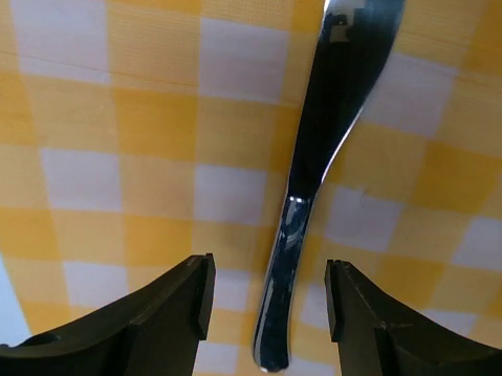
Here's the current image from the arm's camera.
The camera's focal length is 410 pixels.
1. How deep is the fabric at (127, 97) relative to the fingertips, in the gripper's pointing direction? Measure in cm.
3.0
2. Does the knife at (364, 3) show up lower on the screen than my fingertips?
no
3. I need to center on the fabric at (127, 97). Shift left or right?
left
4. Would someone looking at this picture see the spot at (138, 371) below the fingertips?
yes
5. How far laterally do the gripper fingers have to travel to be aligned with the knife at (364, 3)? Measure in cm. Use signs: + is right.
+2.8
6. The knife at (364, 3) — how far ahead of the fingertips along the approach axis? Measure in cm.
3.6
